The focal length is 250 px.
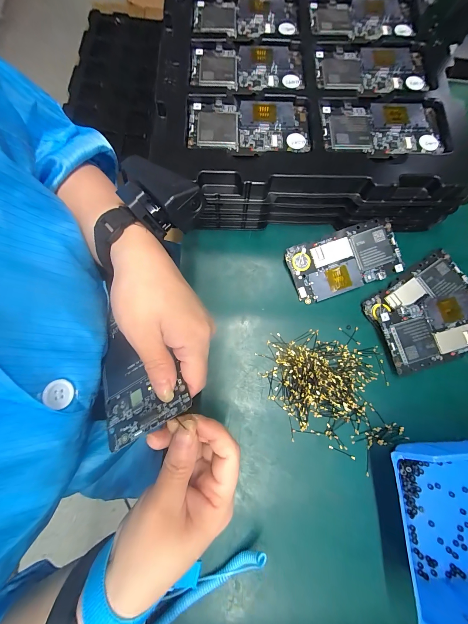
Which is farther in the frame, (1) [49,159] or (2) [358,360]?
(2) [358,360]

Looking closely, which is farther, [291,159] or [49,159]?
[291,159]

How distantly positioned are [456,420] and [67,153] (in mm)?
442

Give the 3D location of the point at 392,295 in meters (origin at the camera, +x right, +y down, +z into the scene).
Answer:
(0.176, -0.019, 0.278)

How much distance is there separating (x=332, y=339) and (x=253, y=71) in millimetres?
313

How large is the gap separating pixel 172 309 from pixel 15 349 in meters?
0.097

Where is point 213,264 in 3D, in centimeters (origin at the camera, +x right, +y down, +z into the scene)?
(-2.3, -5.5, 28.8)

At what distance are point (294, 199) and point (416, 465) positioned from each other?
290 mm

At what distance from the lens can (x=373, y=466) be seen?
0.794 ft

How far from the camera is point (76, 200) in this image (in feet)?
0.682

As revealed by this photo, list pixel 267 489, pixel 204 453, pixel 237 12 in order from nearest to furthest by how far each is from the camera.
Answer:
pixel 204 453 < pixel 267 489 < pixel 237 12

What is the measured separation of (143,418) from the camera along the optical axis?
0.564 ft

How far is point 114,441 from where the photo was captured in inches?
6.74

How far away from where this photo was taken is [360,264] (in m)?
0.281

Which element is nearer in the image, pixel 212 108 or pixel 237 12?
pixel 212 108

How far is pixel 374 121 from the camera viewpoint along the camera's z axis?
0.886ft

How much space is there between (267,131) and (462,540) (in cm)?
43.1

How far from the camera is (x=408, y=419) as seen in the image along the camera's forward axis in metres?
0.252

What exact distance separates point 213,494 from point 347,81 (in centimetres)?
42.0

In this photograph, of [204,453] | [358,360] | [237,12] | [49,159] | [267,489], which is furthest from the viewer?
[237,12]

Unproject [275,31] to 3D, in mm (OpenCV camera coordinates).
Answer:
(49, -334, 298)

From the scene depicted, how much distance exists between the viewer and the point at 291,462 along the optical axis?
24.2cm

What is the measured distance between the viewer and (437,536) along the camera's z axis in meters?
0.226
